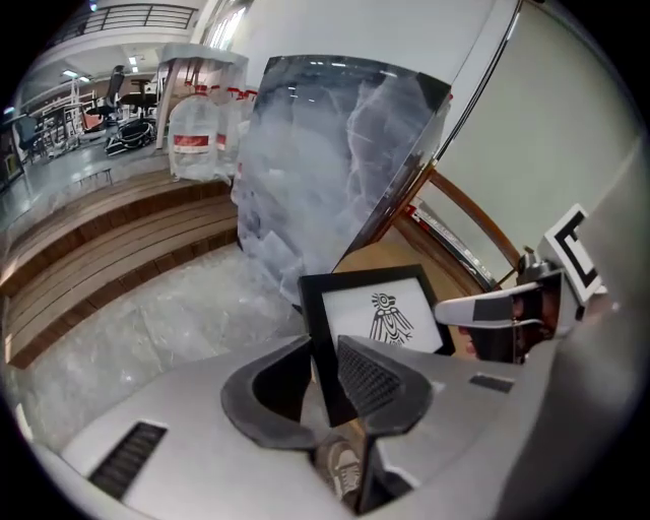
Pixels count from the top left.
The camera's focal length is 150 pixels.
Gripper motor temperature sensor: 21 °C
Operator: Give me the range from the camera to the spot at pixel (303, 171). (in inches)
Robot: 14.2
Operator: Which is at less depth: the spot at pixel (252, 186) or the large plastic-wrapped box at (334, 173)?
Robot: large plastic-wrapped box at (334, 173)
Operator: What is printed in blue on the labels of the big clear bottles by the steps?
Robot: The labels are red, not blue.
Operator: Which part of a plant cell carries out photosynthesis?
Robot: The chloroplast carries out photosynthesis.
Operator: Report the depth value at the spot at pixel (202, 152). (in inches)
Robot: 24.2
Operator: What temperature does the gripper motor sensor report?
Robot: The gripper motor sensor reports 21 °C.
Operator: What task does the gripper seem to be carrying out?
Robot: It seems to be picking up or placing a framed picture.
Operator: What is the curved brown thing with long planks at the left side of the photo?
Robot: It is a set of wooden steps.
